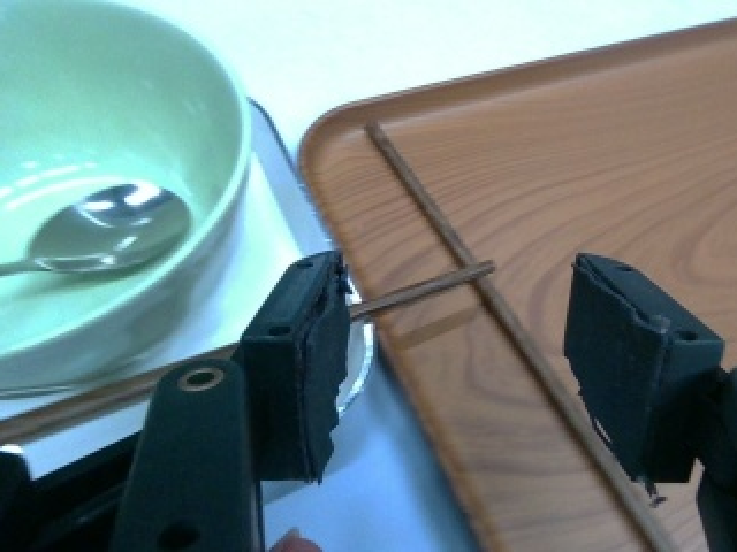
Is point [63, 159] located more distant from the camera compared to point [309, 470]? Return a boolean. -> true
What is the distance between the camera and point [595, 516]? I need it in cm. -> 14.6
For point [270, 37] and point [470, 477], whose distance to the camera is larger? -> point [270, 37]
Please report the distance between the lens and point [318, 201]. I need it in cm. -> 19.6
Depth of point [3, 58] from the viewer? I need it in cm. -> 16.1
